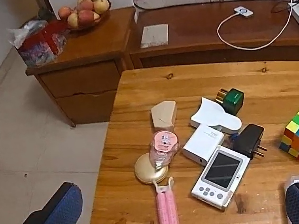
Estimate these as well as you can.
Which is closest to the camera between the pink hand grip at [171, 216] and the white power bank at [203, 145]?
the pink hand grip

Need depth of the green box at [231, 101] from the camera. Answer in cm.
41cm

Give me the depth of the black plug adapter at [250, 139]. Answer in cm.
37cm

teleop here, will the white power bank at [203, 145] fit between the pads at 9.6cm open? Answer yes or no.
yes

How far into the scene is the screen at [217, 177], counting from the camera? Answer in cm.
34cm

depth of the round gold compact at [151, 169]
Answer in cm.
37cm

